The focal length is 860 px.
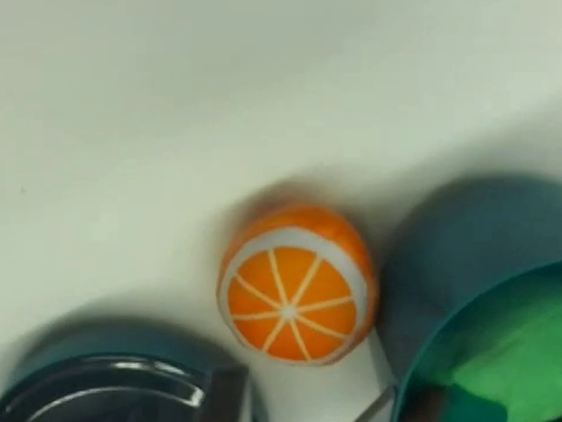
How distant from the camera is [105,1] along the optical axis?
288mm

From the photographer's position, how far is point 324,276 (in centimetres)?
27.3

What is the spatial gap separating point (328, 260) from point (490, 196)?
0.222ft

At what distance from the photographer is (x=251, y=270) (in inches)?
11.04

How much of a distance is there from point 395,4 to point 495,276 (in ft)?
0.331

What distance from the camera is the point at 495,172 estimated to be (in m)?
0.314

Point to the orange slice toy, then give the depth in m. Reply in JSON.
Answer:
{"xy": [296, 301], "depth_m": 0.276}

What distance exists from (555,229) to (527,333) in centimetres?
3.5

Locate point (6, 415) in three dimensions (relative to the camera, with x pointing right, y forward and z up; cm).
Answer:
(-9.9, 30.7, -7.4)

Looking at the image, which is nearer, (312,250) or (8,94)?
(312,250)

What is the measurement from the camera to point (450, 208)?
0.304 metres

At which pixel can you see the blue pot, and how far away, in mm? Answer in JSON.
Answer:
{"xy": [505, 219], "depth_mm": 278}

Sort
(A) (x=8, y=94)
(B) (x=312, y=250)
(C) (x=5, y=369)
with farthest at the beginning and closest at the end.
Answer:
1. (C) (x=5, y=369)
2. (A) (x=8, y=94)
3. (B) (x=312, y=250)

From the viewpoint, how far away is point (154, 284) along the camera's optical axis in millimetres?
325

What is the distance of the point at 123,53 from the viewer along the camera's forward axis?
294 mm

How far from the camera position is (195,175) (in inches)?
12.21

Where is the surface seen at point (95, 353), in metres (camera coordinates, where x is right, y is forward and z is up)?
(-0.066, 0.304, -0.051)

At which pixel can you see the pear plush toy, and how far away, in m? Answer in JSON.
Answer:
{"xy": [540, 352], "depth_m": 0.274}

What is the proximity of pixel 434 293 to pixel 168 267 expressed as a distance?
0.106 metres

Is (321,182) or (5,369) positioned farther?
(5,369)
